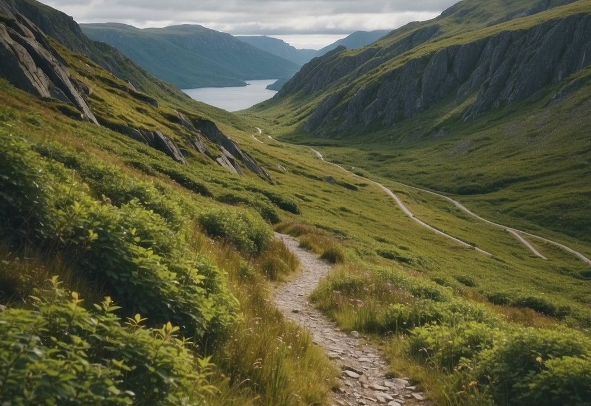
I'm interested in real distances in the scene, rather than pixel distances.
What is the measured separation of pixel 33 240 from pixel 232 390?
12.8 feet

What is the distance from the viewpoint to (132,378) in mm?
4771

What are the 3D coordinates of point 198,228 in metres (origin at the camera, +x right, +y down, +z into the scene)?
(-3.00, 0.77, 15.48)

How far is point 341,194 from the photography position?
77532 mm

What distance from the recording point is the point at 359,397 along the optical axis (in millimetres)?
7906

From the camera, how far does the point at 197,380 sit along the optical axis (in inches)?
214

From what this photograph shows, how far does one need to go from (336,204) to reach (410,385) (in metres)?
54.9

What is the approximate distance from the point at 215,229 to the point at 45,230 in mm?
9744

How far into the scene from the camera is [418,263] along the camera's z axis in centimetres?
3487

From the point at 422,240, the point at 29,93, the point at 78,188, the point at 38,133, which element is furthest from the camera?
the point at 422,240

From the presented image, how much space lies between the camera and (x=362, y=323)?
456 inches

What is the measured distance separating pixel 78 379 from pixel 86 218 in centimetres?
435

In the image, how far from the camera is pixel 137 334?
16.6ft

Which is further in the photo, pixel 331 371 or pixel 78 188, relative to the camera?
pixel 78 188

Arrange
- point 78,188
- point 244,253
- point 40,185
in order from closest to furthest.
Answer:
point 40,185
point 78,188
point 244,253

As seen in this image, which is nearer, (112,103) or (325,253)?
(325,253)

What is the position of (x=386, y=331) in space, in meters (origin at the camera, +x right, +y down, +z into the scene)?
(2.05, 2.87, 11.24)

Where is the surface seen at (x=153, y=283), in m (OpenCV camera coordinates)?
(-1.98, 1.13, 7.02)

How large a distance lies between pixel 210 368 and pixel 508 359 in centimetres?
437

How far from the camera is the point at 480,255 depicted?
2156 inches

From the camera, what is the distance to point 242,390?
20.9ft

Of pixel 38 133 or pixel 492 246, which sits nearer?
pixel 38 133

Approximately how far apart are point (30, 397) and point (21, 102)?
3839 cm
